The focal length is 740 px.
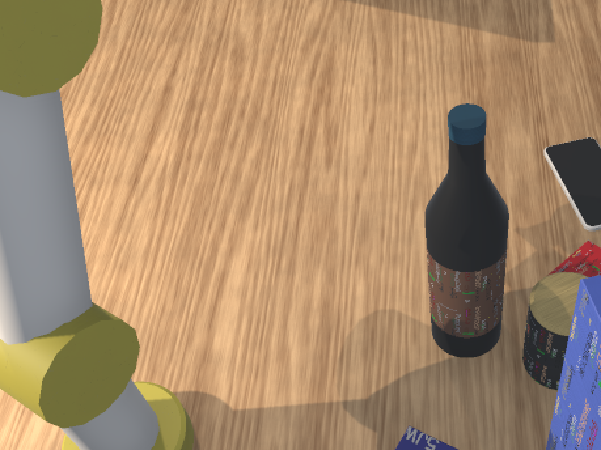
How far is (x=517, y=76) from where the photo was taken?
3.466 feet

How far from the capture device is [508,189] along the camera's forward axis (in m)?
0.92

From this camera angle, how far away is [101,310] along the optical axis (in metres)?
0.60

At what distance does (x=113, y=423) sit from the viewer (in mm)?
663

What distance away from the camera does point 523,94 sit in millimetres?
1028

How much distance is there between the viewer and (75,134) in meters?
1.13

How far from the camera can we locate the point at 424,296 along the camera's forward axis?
0.83 meters

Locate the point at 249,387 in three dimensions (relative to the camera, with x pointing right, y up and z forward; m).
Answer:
(-0.054, -0.174, 0.790)

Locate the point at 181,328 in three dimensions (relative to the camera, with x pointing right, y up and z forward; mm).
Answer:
(-135, -119, 858)

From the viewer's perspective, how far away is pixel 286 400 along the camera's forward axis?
77.1 centimetres
